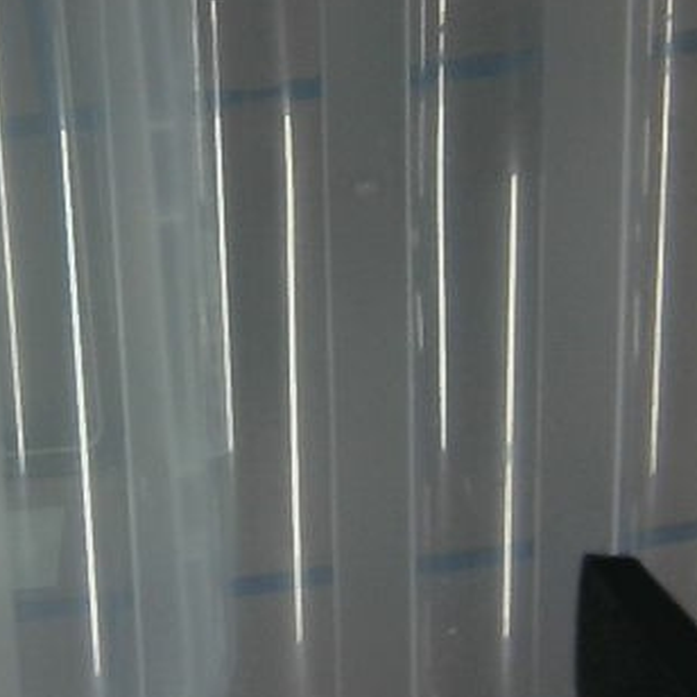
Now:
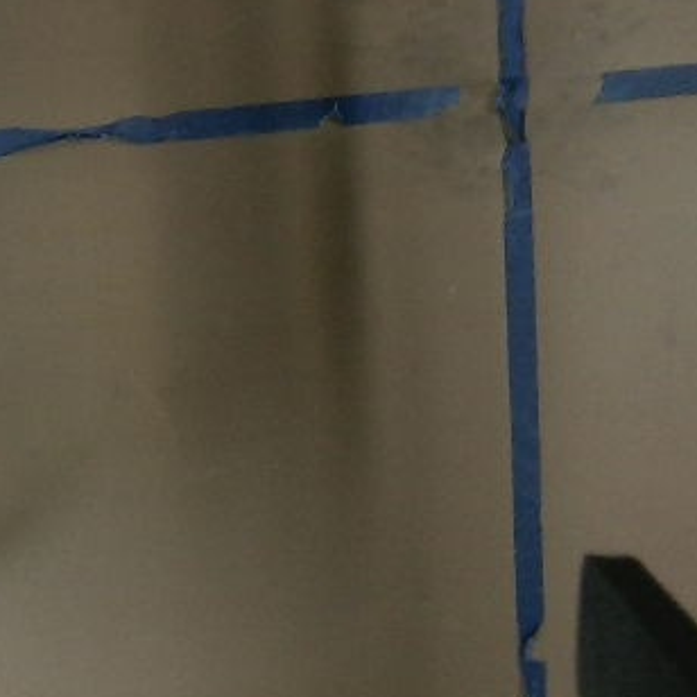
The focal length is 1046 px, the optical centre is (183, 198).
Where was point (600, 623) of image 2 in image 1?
on the gripper
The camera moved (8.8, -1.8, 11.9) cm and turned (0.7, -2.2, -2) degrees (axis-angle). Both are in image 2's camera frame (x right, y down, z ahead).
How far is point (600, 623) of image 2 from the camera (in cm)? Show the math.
In image 1: it moves with the camera, so can't triangulate
Estimated depth ≈ 13.8 cm
